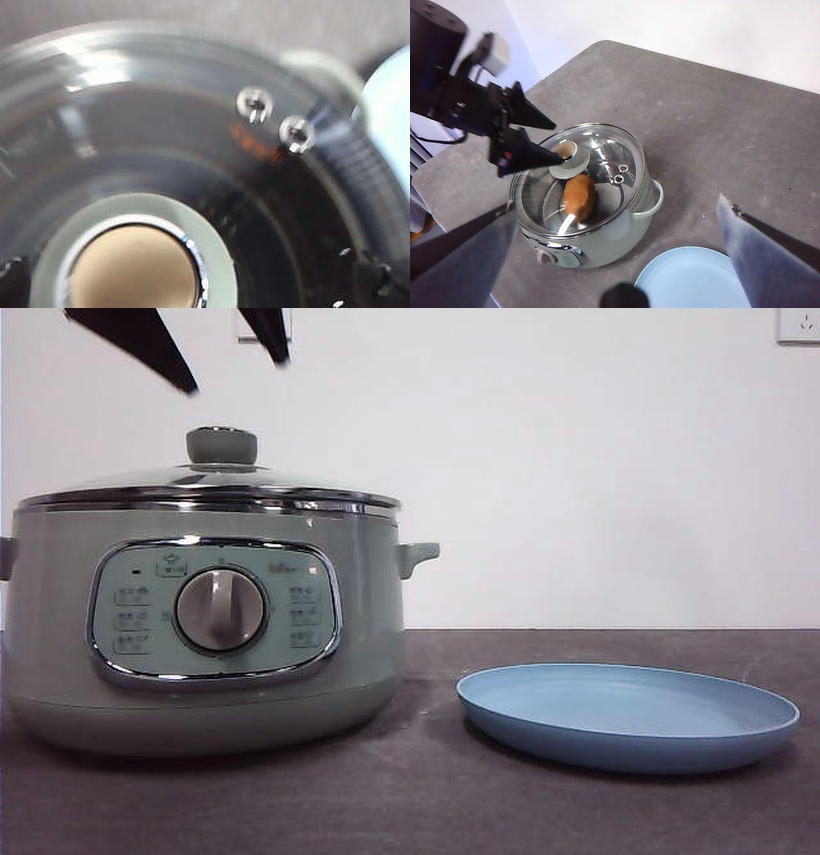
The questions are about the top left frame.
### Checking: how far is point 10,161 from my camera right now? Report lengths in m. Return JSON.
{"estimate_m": 0.247}

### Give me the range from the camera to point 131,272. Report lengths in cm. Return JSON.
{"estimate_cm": 16.3}

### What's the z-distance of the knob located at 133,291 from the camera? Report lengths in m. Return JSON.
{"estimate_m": 0.161}

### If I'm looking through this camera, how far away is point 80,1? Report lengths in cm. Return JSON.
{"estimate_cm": 40.8}

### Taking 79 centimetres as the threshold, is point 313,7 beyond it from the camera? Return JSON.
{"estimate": false}

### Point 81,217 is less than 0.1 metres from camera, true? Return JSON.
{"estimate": false}

